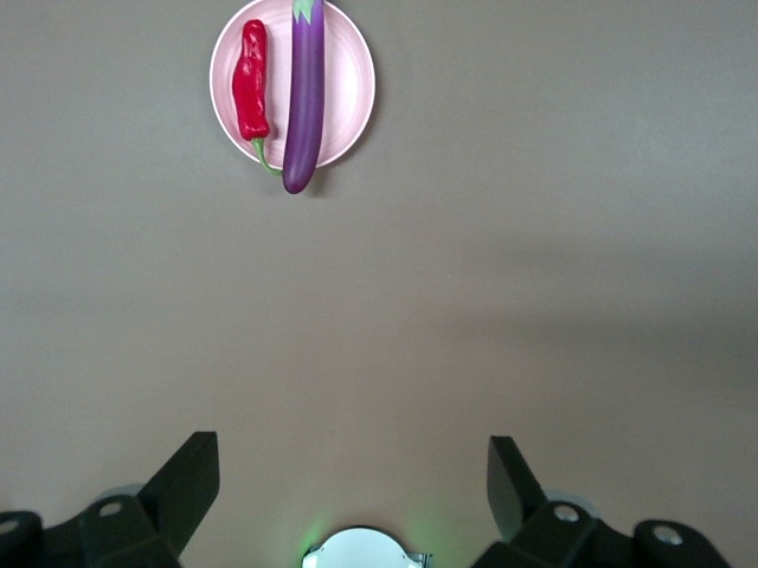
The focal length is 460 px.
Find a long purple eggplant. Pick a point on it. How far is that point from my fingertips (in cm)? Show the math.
Where the fingertips would meet: at (354, 462), depth ~ 16.4 cm
Long purple eggplant: at (306, 89), depth ~ 51.1 cm
Forward = object depth - fingertip depth = 51.1 - 16.4 = 34.7 cm
Right of the fingertips ~ -7.5 cm
Down from the fingertips ~ -28.6 cm
Total distance = sqrt(forward**2 + right**2 + down**2) = sqrt(34.7**2 + (-7.5)**2 + (-28.6)**2) = 45.6 cm
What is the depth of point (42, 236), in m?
0.626
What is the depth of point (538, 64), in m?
0.543
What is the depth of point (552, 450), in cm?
65.4
